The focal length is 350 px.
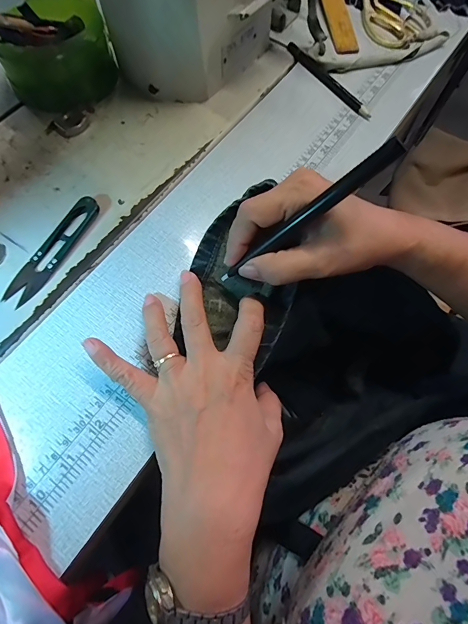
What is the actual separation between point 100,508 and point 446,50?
548mm

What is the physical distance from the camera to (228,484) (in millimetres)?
185

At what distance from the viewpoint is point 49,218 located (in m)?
0.288

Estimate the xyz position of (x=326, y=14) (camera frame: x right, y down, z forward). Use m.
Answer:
(0.105, -0.338, 0.396)

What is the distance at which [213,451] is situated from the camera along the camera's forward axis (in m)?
0.190

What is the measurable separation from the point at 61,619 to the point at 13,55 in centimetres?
40.7

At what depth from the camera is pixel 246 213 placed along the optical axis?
0.219 meters

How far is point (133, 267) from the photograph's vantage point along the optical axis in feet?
0.904

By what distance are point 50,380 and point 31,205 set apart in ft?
0.498

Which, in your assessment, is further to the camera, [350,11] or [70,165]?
[350,11]

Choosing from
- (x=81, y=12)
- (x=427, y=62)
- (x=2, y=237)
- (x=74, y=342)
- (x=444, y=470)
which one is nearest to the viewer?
(x=444, y=470)

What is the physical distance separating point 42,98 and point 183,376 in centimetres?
29.5

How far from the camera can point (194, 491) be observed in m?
0.183

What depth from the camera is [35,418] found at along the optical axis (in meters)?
0.231

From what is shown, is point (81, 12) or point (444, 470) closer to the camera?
point (444, 470)

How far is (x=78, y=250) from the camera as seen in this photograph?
0.277m

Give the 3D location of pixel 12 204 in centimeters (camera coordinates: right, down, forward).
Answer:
(-18.6, -9.0, 29.3)

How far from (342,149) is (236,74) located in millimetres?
137

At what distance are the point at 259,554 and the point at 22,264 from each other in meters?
0.357

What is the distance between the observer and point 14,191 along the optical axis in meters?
0.298

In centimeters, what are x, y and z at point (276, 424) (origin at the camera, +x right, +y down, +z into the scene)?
(2.9, 7.5, 23.3)

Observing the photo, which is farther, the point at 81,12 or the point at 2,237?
the point at 81,12

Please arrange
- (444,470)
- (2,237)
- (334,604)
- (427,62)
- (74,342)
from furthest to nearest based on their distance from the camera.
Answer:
(427,62), (2,237), (74,342), (444,470), (334,604)
